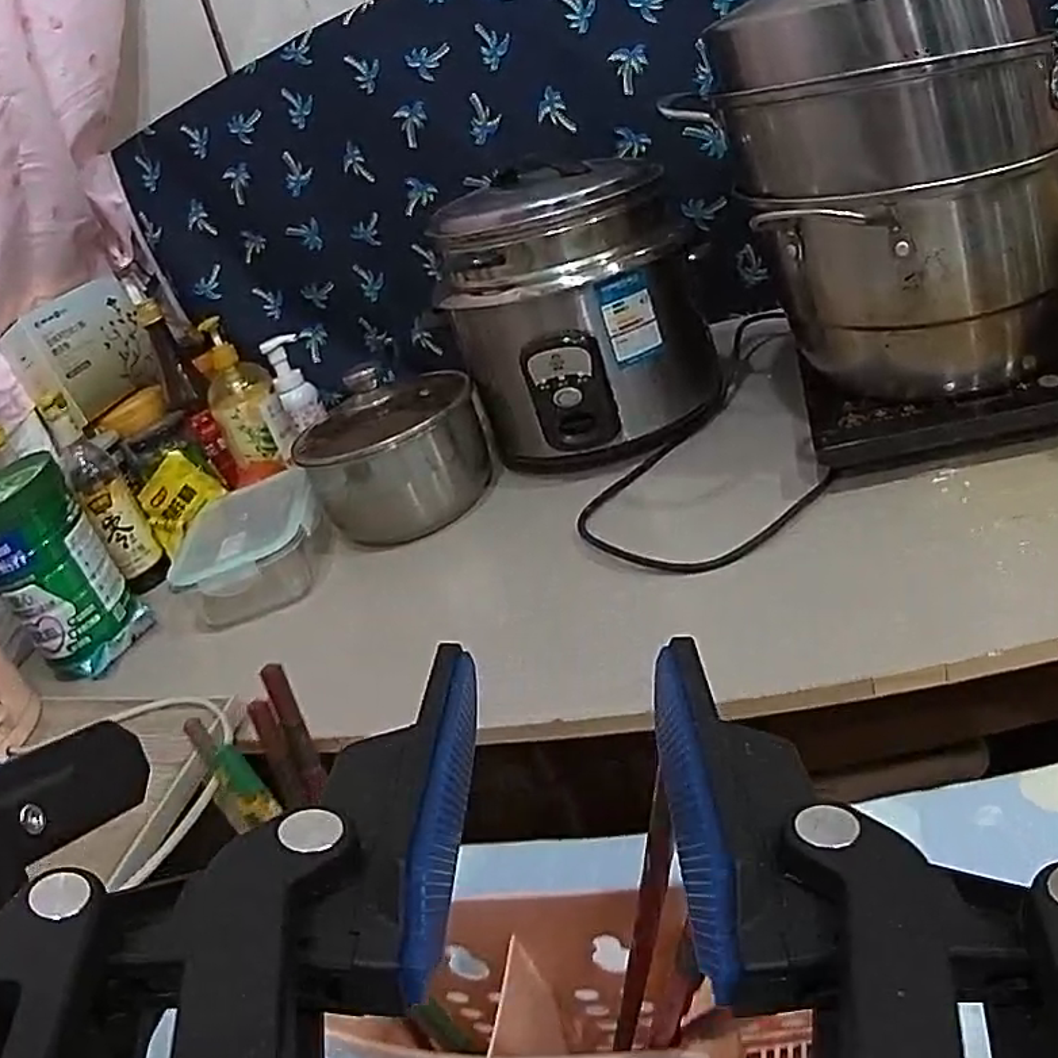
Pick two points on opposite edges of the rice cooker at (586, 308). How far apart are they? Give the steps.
Actual span: about 22.4 cm
Endpoints: (454, 334), (692, 288)
Apparent span = sqrt((692 - 454)^2 + (334 - 288)^2) = 242 px
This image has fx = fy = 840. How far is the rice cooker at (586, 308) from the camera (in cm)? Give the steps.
Distance from the camera = focal length * actual span / apparent span = 840 * 22.4 / 242 = 77.8 cm
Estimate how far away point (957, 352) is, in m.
0.576
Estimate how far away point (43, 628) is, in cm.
69.8
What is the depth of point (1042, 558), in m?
0.478
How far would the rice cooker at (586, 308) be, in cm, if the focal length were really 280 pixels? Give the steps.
Distance from the camera = focal length * actual span / apparent span = 280 * 22.4 / 242 = 25.9 cm
